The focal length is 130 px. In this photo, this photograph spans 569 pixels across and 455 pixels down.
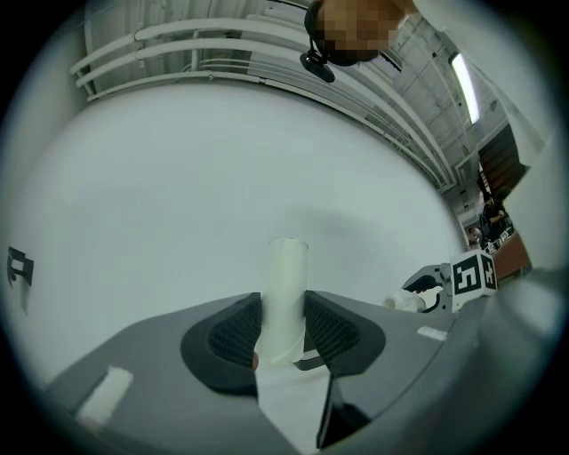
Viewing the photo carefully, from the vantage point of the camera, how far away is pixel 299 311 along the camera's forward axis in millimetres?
105

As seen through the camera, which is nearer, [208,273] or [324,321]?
[324,321]

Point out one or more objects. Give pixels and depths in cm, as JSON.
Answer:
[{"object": "bare pale tube", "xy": [287, 285], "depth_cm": 10.9}]

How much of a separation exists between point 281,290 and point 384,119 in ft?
6.10

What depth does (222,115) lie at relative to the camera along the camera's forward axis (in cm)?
47.9

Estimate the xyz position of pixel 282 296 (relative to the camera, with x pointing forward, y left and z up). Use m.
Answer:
(0.106, 0.002, -0.060)

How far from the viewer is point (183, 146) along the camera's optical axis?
34.4 centimetres

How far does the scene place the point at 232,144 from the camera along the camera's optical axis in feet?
1.35

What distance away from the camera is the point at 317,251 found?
34.4cm

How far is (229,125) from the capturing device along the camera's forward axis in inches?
18.02

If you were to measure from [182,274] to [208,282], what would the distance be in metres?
0.06

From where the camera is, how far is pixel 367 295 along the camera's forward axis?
33.7 cm

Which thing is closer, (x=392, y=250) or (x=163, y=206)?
(x=163, y=206)

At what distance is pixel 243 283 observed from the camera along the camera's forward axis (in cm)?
25.6

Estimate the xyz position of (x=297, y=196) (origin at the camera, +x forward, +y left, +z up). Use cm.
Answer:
(39.8, -3.9, 8.7)

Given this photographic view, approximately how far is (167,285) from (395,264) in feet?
2.33

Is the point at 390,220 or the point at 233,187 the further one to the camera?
the point at 390,220

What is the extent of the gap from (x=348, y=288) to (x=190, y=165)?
1.866 feet
